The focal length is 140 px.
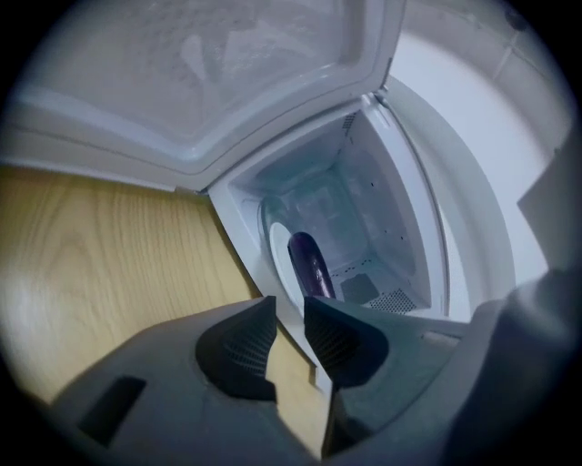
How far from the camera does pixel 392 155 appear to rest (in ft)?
0.370

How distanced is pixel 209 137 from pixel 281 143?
0.233ft

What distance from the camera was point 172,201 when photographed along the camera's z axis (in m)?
0.121

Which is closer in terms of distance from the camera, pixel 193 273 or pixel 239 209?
pixel 193 273

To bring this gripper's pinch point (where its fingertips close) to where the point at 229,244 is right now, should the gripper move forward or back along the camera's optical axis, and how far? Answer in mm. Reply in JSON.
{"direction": "forward", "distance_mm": 74}

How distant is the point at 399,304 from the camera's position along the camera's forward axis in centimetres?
17.8

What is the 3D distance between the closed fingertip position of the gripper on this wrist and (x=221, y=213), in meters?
0.129

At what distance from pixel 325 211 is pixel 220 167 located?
320 millimetres

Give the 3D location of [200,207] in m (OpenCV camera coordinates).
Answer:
(-0.119, -0.031, 0.160)

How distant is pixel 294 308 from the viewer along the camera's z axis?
0.535 feet

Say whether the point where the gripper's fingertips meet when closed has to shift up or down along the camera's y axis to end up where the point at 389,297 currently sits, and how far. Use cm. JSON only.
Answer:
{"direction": "down", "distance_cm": 6.9}

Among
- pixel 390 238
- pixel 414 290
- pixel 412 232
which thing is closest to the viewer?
pixel 412 232

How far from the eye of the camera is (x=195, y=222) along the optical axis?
0.144 metres

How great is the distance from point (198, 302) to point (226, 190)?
12.4cm

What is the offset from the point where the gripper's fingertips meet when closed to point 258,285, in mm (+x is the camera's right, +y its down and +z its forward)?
(-50, 17, 56)

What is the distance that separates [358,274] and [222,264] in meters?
0.323

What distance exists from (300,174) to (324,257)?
0.836 feet

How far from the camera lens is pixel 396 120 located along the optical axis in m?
0.103

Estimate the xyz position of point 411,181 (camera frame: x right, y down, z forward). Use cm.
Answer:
(12.6, -5.2, 11.3)

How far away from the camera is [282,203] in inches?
14.47

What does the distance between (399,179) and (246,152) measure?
0.162 m

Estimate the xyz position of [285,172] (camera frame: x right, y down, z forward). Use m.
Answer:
(-0.013, -0.113, 0.255)

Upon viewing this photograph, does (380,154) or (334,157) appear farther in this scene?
(334,157)

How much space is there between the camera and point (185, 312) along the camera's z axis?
90mm

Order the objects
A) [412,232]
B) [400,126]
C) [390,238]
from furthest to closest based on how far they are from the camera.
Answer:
1. [390,238]
2. [412,232]
3. [400,126]

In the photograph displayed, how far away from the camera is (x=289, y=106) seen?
91mm
